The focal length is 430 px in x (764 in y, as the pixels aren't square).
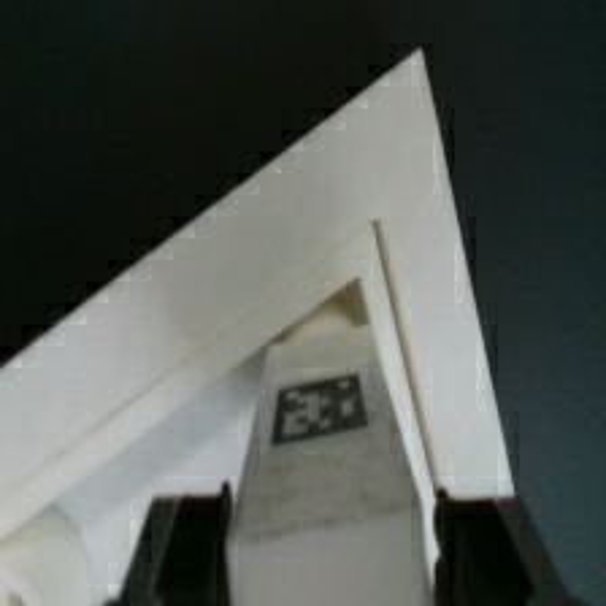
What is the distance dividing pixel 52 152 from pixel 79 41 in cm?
2.3

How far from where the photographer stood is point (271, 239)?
122 millimetres

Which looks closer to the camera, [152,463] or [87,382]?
[87,382]

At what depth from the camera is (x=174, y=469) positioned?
0.506 ft

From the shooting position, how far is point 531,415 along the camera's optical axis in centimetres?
15.6

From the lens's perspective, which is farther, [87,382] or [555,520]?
[555,520]

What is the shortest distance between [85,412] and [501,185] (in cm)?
14.0

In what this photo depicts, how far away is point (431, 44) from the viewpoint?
0.143 metres

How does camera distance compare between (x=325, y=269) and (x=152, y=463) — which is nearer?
(x=325, y=269)

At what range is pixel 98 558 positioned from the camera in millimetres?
159

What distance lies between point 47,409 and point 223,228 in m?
0.061

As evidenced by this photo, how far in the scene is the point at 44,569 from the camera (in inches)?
5.73

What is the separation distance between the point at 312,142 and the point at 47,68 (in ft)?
0.309

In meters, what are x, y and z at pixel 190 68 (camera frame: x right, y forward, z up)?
(-0.039, 0.144, 0.043)

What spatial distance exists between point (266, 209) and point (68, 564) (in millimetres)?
105

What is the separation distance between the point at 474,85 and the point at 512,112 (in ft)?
0.046

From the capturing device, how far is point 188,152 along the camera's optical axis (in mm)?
147

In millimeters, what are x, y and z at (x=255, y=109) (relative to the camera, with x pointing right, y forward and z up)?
(-18, 145, 36)

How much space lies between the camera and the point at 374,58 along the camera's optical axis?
0.143 m

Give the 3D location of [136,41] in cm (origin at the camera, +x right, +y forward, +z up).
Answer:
(-5.7, 14.3, 4.8)

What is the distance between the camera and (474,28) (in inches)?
5.61
